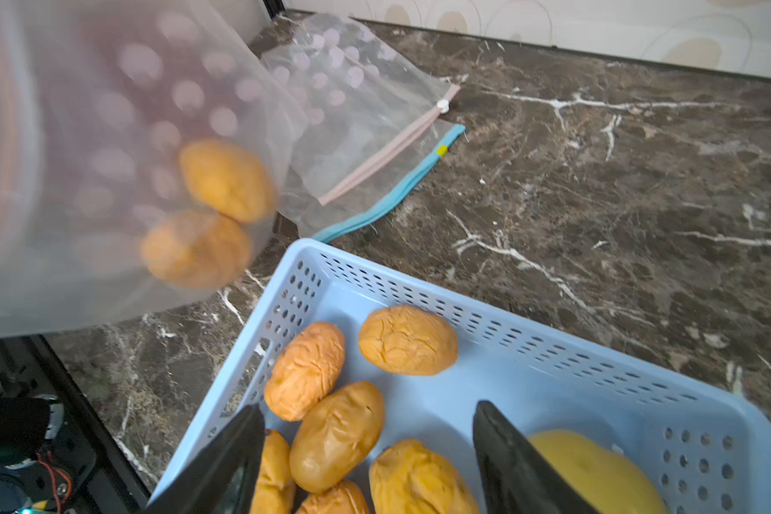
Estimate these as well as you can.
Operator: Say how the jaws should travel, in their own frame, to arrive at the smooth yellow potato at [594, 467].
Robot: Getting the fingertips onto the smooth yellow potato at [594, 467] requires moving 151 mm to the right, 117 mm down and 52 mm forward.
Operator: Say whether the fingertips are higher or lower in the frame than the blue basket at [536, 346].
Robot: In the frame, the fingertips appear lower than the blue basket at [536, 346].
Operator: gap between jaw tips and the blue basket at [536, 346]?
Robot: The separation between the fingertips and the blue basket at [536, 346] measures 187 mm.
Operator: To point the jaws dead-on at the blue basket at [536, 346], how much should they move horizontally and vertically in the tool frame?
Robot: The alignment correction needed for the blue basket at [536, 346] in the tool frame is 132 mm to the right and 74 mm down.
